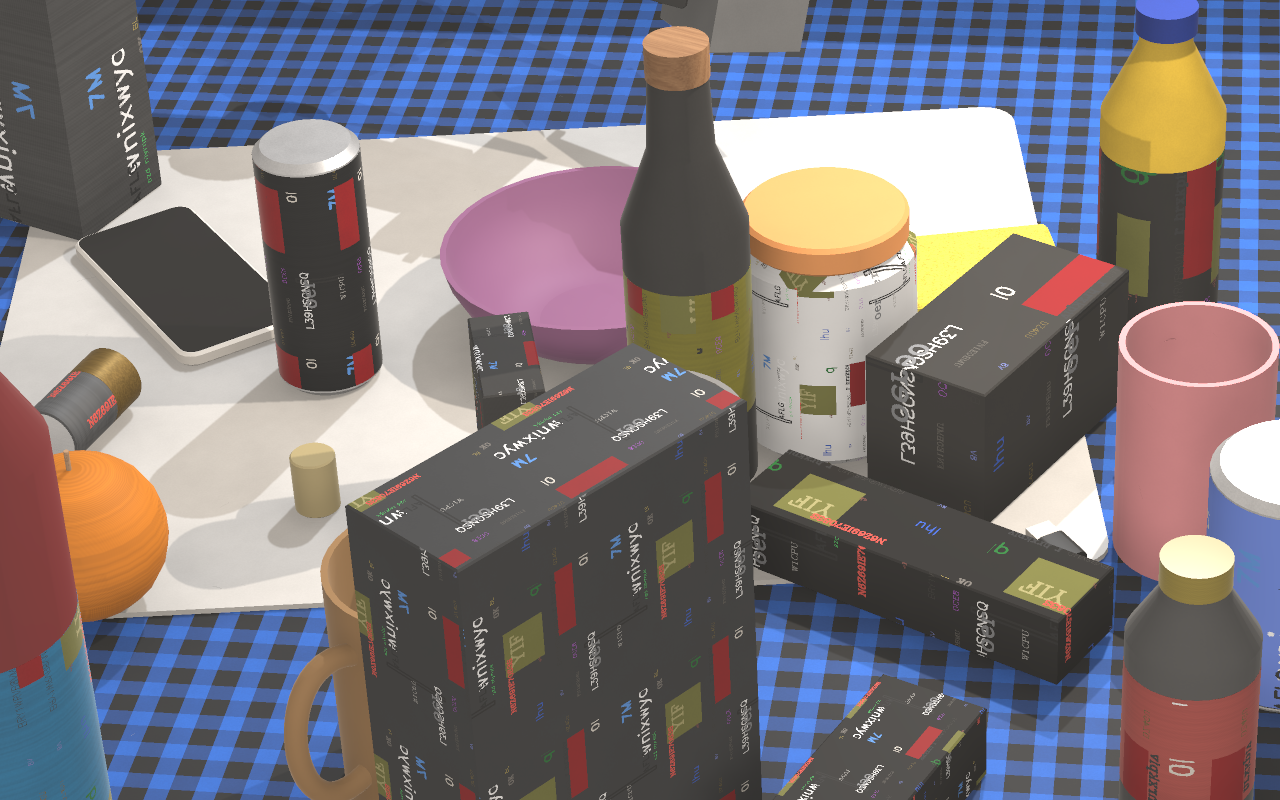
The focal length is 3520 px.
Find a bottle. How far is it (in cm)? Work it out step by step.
Position in the image: (688, 229)
Edge pixels: (622, 257), (749, 251)
Size in the image = sqrt((749 - 622)^2 + (257 - 251)^2) = 127 px
Real size: about 5.9 cm
Distance = focal length * real size / size in the image = 3520 * 5.9 / 127 = 163.5 cm
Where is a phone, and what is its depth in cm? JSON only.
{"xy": [182, 284], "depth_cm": 185.6}
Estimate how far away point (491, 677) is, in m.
1.337
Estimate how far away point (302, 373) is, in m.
1.766
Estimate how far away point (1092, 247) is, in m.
1.863
